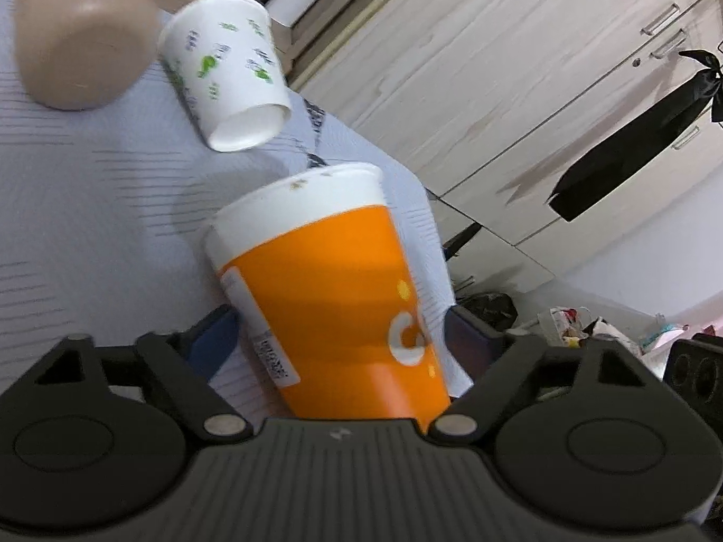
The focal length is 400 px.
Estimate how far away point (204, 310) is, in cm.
16.6
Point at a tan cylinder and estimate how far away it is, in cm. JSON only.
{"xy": [80, 10], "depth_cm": 11.5}
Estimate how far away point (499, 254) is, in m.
1.053
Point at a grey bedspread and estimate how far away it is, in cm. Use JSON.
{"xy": [43, 221], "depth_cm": 13.0}
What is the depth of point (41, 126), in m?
0.146
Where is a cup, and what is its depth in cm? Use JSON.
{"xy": [333, 295], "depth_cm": 13.0}
